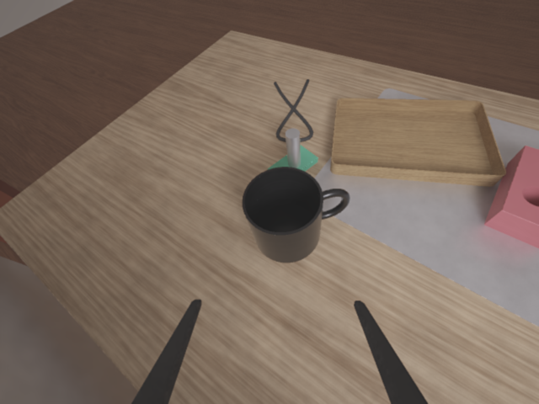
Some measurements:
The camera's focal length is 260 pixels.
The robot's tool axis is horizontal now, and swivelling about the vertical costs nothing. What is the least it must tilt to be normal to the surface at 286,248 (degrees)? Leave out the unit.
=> 0
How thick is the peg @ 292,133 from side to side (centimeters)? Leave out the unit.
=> 1.9
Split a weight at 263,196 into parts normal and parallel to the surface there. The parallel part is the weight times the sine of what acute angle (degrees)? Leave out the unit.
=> 90
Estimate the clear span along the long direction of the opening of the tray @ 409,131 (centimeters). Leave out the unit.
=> 21.6
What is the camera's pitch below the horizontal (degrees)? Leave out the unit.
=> 57
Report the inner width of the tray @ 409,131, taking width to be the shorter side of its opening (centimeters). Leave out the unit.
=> 14.7
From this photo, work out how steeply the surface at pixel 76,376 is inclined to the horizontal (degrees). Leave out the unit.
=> 90
